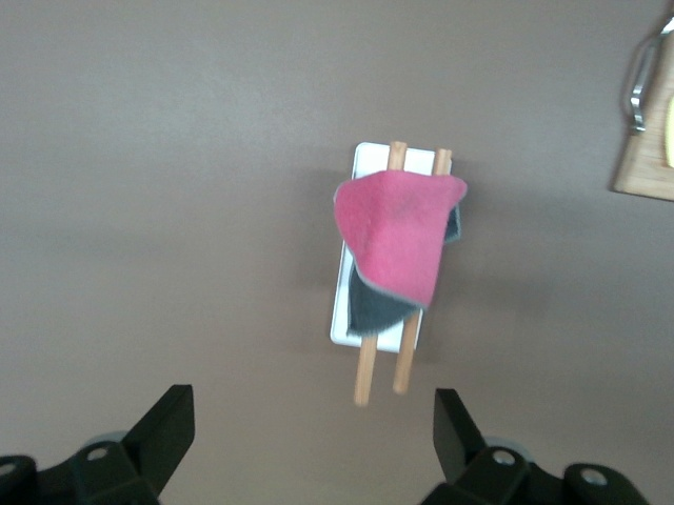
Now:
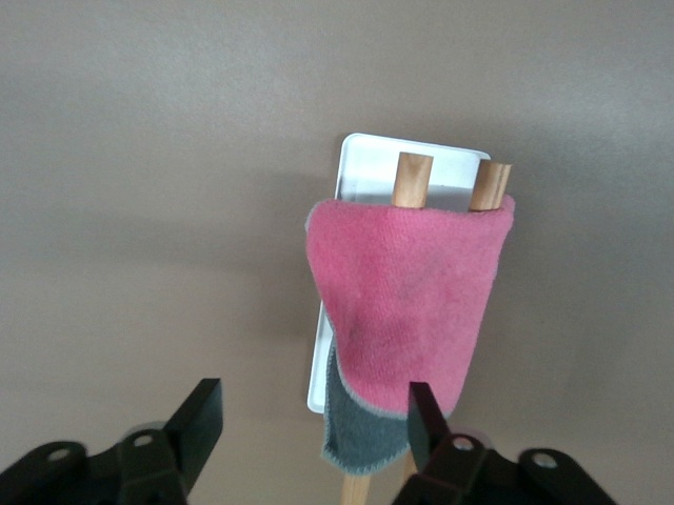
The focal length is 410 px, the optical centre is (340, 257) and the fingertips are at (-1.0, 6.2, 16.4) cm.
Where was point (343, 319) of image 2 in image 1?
[359, 242]
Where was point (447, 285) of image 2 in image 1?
[418, 215]
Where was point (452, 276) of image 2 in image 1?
[421, 210]
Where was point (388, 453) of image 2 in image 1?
[387, 322]
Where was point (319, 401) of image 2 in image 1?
[338, 335]
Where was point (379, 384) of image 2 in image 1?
[381, 272]
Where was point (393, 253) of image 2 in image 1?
[387, 194]
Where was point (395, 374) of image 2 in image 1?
[390, 265]
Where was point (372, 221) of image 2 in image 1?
[376, 179]
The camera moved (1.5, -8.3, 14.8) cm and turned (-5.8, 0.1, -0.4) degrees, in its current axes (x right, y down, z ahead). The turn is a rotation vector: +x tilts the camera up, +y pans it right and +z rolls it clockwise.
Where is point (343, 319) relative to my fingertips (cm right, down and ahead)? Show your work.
Same point in image 1: (359, 242)
Lens distortion: small
Without the rotation = (359, 242) rotated by (5.8, -0.1, 0.4) degrees = (359, 200)
Disparity in y = 200 − 319 = -119 px
Pixels from centre = 200 − 257 = -57 px
Depth = (focal length × move down − pixels from centre × move ahead) / disparity = (410 × (-8.3) − (-57) × 14.8) / (-119) = (-3403 − (-843.6)) / (-119) = -2559.4 / (-119) = 21.5 cm
Right of the camera = (x − centre x) × depth / focal length = (343 − 340) × 21.5 / 410 = 0.2 cm
Down from the camera = (y − centre y) × depth / focal length = (319 − 257) × 21.5 / 410 = 3.3 cm
From the fingertips = (right, down, depth) − fingertips = (0.2, 3.3, 21.5) − (-1.0, 6.2, 16.4) = (1.2, -2.9, 5.1) cm
Would the fingertips close on that exact spot? no
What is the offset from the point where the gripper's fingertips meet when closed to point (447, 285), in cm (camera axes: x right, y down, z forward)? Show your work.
Same point in image 1: (418, 215)
Lens distortion: small
Without the rotation = (418, 215) rotated by (5.8, -0.1, 0.4) degrees = (419, 173)
Disparity in y = 173 − 285 = -112 px
Pixels from centre = 173 − 257 = -84 px
Depth = (focal length × move down − pixels from centre × move ahead) / disparity = (410 × (-8.3) − (-84) × 14.8) / (-112) = (-3403 − (-1243.2)) / (-112) = -2159.8 / (-112) = 19.3 cm
Right of the camera = (x − centre x) × depth / focal length = (447 − 340) × 19.3 / 410 = 5.0 cm
Down from the camera = (y − centre y) × depth / focal length = (285 − 257) × 19.3 / 410 = 1.3 cm
From the fingertips = (right, down, depth) − fingertips = (5.0, 1.3, 19.3) − (-1.0, 6.2, 16.4) = (6.0, -4.9, 2.9) cm
Would the fingertips close on that exact spot? no
